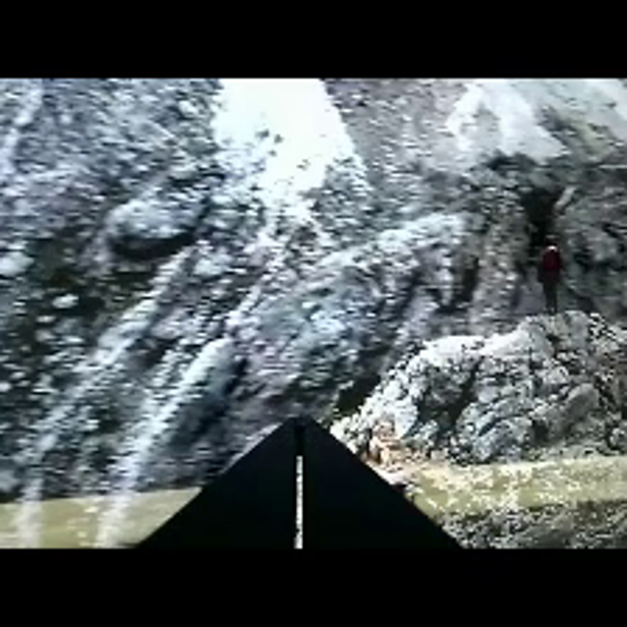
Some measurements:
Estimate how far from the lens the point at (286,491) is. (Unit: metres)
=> Its depth is about 0.120 metres.
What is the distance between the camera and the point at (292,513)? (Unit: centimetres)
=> About 11.2 centimetres.
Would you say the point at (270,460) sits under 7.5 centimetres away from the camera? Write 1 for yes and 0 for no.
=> 0
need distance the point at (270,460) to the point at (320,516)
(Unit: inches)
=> Looks like 1.0 inches.
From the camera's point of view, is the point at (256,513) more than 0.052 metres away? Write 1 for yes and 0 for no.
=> 1
